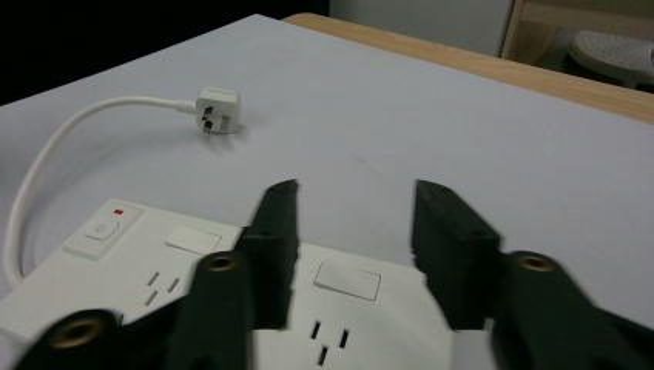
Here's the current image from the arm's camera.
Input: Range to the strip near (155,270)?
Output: 0.171 m
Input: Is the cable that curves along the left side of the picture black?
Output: No, the cable on the left side is white.
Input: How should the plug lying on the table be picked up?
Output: It should be grasped by its solid body rather than pulled by its cord or held by its metal pins.
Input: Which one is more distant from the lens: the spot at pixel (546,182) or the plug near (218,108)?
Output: The plug near (218,108)
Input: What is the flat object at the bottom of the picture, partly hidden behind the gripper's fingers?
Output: It is a power strip with sockets and switches.
